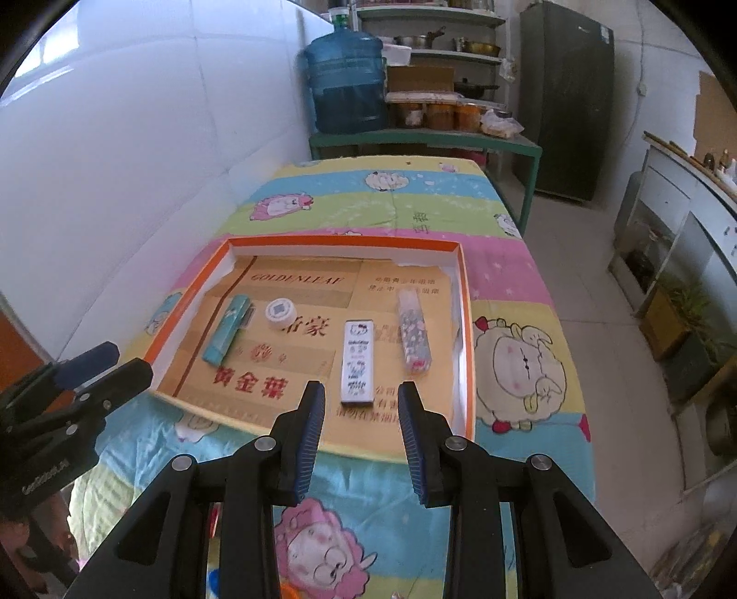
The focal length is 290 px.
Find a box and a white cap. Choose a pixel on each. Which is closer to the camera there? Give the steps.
Box: pixel (400, 78), depth: about 74.4 cm
White cap: pixel (280, 313), depth: about 26.4 cm
Compare the depths: 26.4 < 74.4
Closer: white cap
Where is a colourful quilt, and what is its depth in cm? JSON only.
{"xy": [377, 545], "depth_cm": 14.2}
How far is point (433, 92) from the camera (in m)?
0.735
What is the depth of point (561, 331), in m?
0.245
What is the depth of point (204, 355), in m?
0.242
